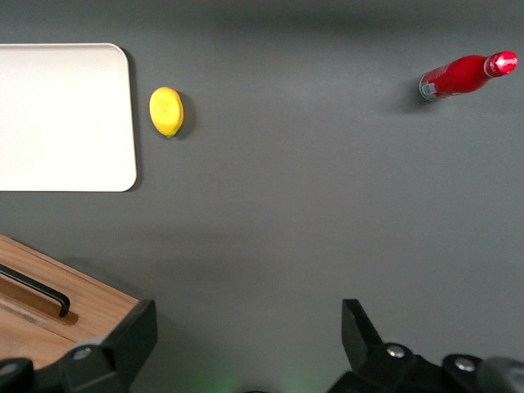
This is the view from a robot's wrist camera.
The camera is 60.3 cm above the table.
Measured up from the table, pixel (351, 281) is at 0.0 cm.
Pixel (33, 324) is 17.0 cm above the table.
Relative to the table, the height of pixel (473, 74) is 13.9 cm.
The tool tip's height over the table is 46.1 cm.
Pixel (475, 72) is 14.1 cm above the table.
